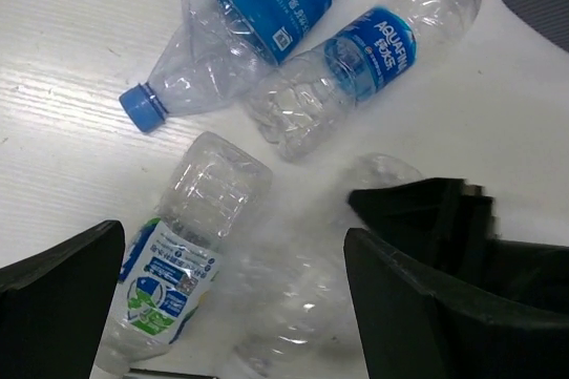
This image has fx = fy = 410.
Judged from the camera's view, is the sentence 'the Aquafina bottle near 363,50 is not on the gripper's right' false or true?
=> false
After rotating the image 360 degrees, does the Aquafina bottle near 363,50 appear to the left of the green-white-labelled bottle near 175,261?
=> no
Which side edge, left or right, could the green-white-labelled bottle near 175,261 reach with the shorter sideways trip?
=> left
